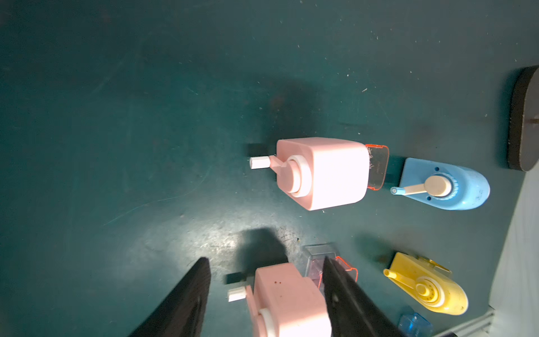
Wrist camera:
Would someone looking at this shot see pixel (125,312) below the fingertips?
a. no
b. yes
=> b. yes
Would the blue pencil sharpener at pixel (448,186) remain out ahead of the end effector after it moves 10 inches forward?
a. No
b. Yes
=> a. No
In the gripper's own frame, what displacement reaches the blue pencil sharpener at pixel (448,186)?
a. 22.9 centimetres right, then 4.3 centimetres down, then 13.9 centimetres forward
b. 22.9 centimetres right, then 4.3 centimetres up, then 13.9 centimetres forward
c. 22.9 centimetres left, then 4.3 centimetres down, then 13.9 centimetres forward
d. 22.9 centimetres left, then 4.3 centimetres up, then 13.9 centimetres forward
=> a. 22.9 centimetres right, then 4.3 centimetres down, then 13.9 centimetres forward
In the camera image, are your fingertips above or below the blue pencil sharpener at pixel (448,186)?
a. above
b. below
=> b. below
